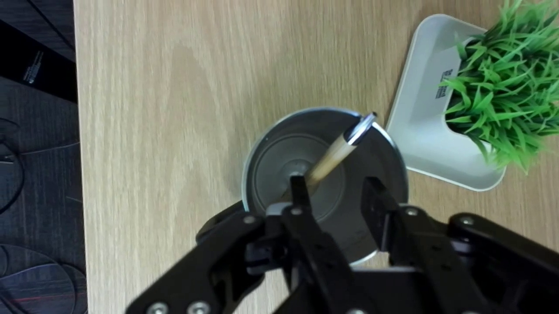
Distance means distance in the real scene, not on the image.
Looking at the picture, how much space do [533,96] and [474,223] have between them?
14.2 cm

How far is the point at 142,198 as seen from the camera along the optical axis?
25.7 centimetres

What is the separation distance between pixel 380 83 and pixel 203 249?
229mm

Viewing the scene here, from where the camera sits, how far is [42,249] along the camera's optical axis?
3.269 ft

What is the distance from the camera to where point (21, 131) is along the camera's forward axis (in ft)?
3.252

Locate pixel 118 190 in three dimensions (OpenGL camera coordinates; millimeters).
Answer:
(-129, -25, -256)

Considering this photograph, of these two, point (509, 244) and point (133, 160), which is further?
point (133, 160)

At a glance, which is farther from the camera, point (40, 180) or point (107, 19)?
point (40, 180)

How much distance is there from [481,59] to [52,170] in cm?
115.3

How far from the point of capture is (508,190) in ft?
0.952

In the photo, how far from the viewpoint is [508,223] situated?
290mm

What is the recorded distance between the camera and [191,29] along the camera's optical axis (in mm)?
261

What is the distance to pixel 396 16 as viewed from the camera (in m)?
0.280

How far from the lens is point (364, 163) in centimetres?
20.3

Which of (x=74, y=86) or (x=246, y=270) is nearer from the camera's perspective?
(x=246, y=270)

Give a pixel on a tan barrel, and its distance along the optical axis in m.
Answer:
(333, 157), 0.181 m

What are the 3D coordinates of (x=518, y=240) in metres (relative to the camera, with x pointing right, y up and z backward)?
(0.080, -0.028, -0.107)

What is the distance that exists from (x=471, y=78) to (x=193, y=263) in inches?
8.63
